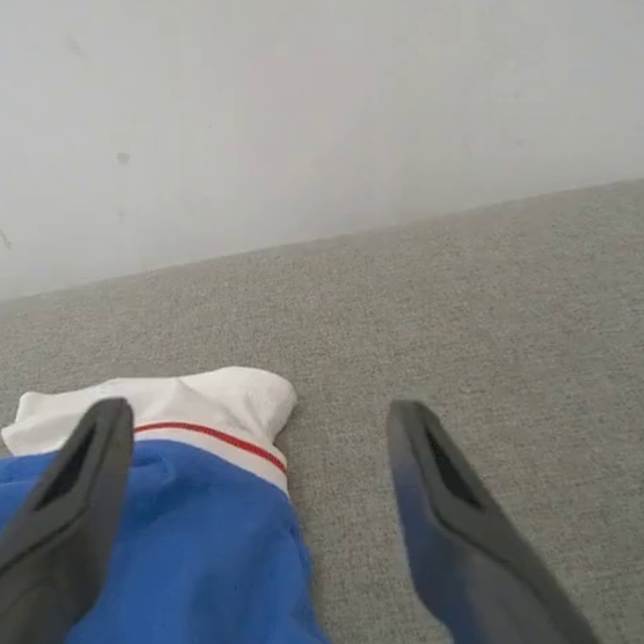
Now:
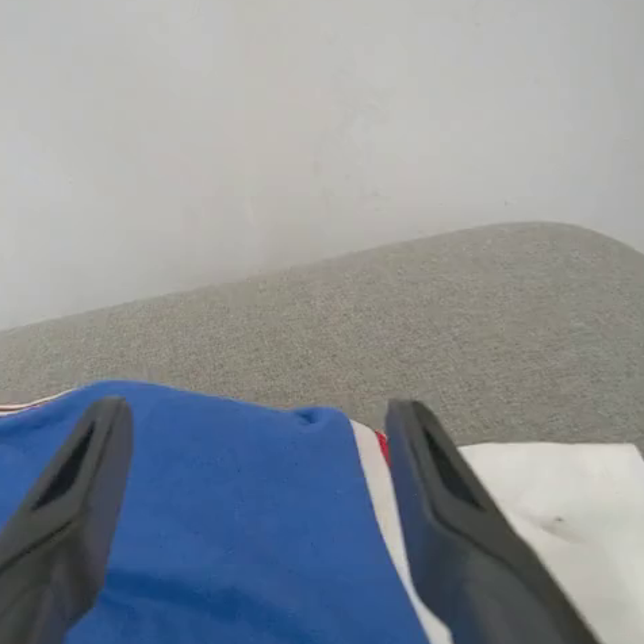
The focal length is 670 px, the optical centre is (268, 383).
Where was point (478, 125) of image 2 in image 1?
[640, 68]
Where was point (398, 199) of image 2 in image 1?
[544, 148]
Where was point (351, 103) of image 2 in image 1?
[503, 44]
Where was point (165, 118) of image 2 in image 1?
[309, 60]
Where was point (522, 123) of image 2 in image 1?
out of view
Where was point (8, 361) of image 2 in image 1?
[156, 303]
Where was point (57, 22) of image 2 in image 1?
out of view
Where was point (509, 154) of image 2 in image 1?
out of view
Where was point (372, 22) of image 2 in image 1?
out of view
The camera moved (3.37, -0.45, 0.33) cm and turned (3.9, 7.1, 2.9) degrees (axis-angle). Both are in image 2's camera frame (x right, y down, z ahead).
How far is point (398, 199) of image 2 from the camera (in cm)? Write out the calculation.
Same point in image 1: (544, 148)
Lens distortion: small
Corrected for the turn = (544, 148) rotated by (-3.9, -7.1, -2.9) degrees = (436, 196)
Parallax in x = 436 - 398 = 38 px
Pixels from centre = 436 - 268 = 168 px
Depth = (focal length * move right - pixels from centre * move ahead) / parallax = (670 * 3.37 - 168 * 0.33) / 38 = (2257.9 - 55.44) / 38 = 2202.46 / 38 = 58.0 cm
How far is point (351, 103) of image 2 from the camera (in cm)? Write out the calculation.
Same point in image 1: (503, 44)
Lens distortion: small
Corrected for the turn = (503, 44) rotated by (-3.9, -7.1, -2.9) degrees = (393, 101)
Parallax in x = 393 - 351 = 42 px
Pixels from centre = 393 - 268 = 125 px
Depth = (focal length * move right - pixels from centre * move ahead) / parallax = (670 * 3.37 - 125 * 0.33) / 42 = (2257.9 - 41.25) / 42 = 2216.65 / 42 = 52.8 cm
